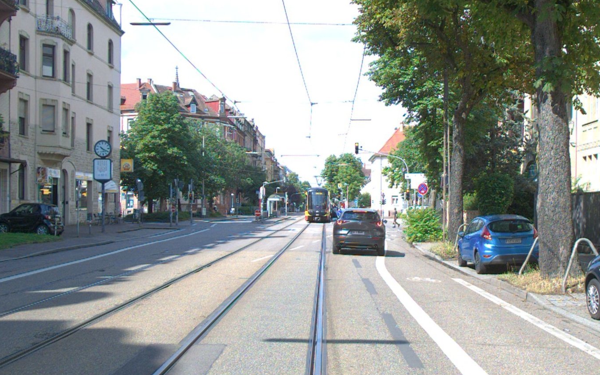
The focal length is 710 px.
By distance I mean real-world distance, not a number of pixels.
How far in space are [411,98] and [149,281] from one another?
24309mm

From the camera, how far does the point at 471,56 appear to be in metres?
23.8

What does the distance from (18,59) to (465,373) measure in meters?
39.3

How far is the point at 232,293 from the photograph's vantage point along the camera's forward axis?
507 inches

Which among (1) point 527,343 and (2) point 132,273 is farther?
(2) point 132,273

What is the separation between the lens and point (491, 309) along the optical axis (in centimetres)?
1148

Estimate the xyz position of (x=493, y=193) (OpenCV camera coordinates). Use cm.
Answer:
(1002, 32, 3657)

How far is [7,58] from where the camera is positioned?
123 feet

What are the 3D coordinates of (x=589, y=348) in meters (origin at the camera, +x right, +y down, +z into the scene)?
(3.43, 1.82, 8.26)

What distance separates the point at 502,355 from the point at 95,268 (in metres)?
13.7

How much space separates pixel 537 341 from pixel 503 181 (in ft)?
95.5

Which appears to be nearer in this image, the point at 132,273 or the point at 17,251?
the point at 132,273

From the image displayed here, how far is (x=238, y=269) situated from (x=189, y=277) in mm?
2179

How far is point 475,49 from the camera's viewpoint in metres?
23.7

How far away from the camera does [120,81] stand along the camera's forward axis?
200 ft

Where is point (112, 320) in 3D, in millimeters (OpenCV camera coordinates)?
(-2534, 1715, 9733)

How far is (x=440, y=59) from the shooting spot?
86.9ft

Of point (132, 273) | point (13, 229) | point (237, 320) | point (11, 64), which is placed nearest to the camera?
point (237, 320)

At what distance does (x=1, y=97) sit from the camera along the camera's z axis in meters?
38.8

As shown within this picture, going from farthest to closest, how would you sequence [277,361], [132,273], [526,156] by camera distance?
[526,156] > [132,273] > [277,361]

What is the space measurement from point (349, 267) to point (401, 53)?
1264 cm

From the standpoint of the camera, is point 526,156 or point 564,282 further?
point 526,156

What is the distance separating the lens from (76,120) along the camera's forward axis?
50163mm
